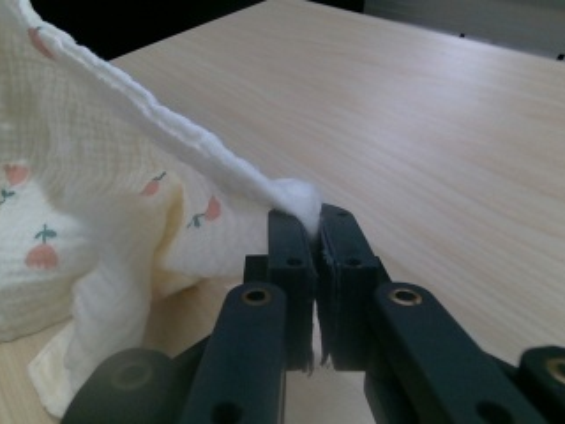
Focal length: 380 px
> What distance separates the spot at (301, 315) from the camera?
7.8 cm
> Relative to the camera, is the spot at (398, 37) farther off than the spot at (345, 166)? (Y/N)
Y
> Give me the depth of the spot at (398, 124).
32.5 cm
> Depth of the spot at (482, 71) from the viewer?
37.7 cm
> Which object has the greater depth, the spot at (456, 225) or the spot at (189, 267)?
the spot at (456, 225)
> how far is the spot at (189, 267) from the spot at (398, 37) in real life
40.0 cm
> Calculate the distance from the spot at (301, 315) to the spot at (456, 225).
19.4 cm
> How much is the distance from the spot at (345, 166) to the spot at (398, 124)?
7.2 cm
